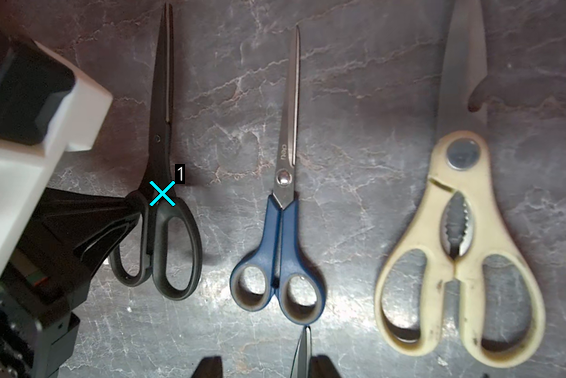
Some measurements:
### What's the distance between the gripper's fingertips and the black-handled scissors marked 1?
15.2 cm from the fingertips.

